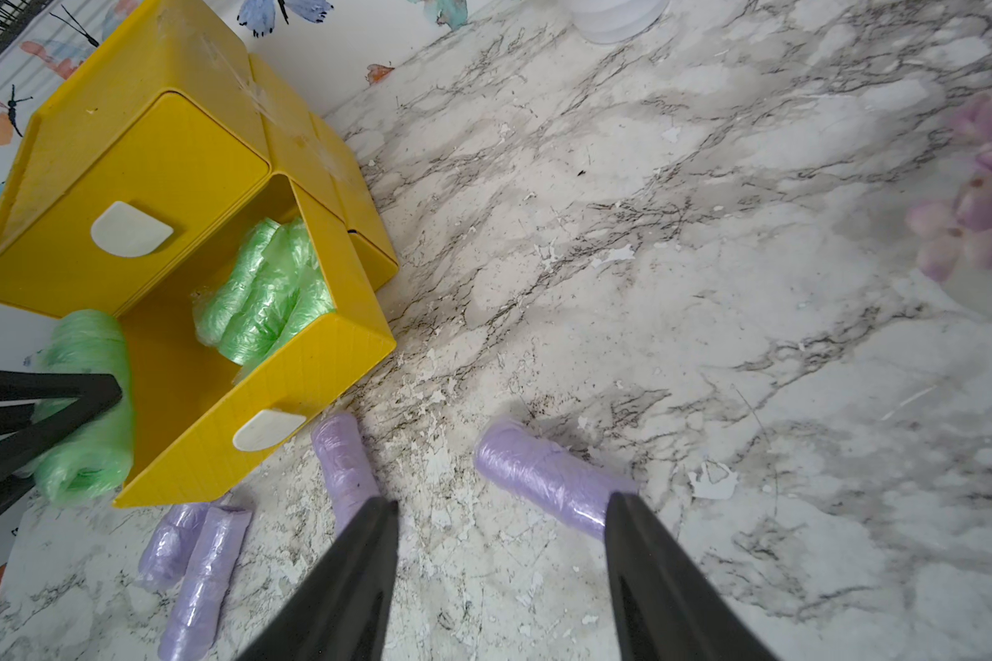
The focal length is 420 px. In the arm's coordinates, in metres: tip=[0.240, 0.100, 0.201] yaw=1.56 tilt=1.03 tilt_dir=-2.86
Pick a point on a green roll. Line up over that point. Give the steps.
Green roll: at (214, 318)
Spot straight below the gripper: (633, 529)
Error right in the image ≈ -0.272 m
Error up in the image ≈ 0.129 m
Image right, in the arm's axes = (cos(yaw), sin(yaw)) = (cos(1.56), sin(1.56)) = (0.011, 1.000)
Image up, in the arm's axes = (-sin(yaw), cos(yaw)) = (-1.000, 0.011)
Move = error right × image right + error up × image up = -0.272 × (0.011, 1.000) + 0.129 × (-1.000, 0.011) = (-0.132, -0.271) m
Goal = tip + move = (0.240, 0.100) + (-0.132, -0.271) = (0.108, -0.171) m
Length of the move = √((-0.132)² + (-0.271)²) = 0.301 m
Lined up before the move (within 0.02 m)? 0.301 ≥ 0.02, so no
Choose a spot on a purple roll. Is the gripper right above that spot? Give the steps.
Purple roll: at (526, 464)
Spot straight below the gripper: (633, 529)
Error right in the image ≈ -0.054 m
Error up in the image ≈ 0.032 m
Image right, in the arm's axes = (cos(yaw), sin(yaw)) = (cos(1.56), sin(1.56)) = (0.011, 1.000)
Image up, in the arm's axes = (-sin(yaw), cos(yaw)) = (-1.000, 0.011)
Move = error right × image right + error up × image up = -0.054 × (0.011, 1.000) + 0.032 × (-1.000, 0.011) = (-0.033, -0.054) m
Goal = tip + move = (0.240, 0.100) + (-0.033, -0.054) = (0.207, 0.046) m
Length of the move = √((-0.033)² + (-0.054)²) = 0.063 m
Lined up (within 0.02 m)? 0.063 ≥ 0.02, so no
